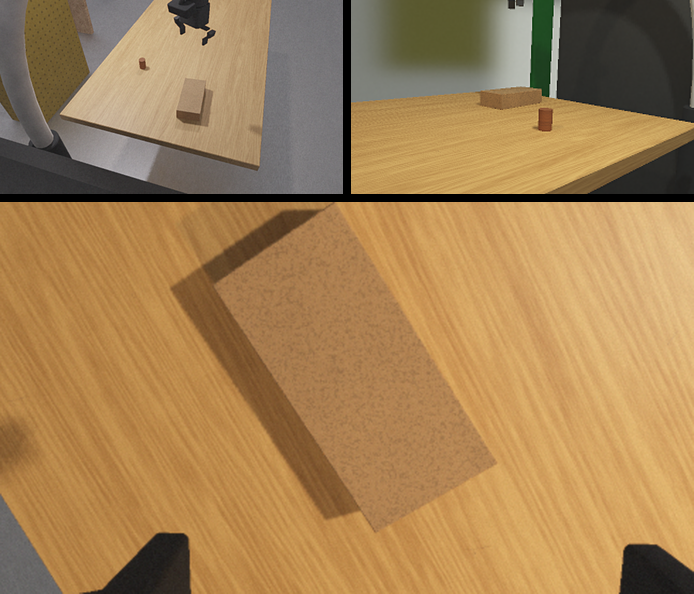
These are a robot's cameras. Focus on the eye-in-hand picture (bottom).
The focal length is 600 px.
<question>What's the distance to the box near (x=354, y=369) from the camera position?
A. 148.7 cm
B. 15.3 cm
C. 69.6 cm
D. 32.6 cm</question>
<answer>D.</answer>
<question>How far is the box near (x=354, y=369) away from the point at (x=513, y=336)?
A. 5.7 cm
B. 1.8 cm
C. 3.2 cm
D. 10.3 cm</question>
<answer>D.</answer>
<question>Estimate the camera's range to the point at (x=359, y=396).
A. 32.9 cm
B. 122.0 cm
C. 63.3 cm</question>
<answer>A.</answer>
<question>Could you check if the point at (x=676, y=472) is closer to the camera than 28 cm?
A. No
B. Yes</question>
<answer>A.</answer>
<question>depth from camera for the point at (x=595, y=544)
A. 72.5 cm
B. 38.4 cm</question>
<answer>B.</answer>
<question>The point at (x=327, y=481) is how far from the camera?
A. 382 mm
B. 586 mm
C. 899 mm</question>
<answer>A.</answer>
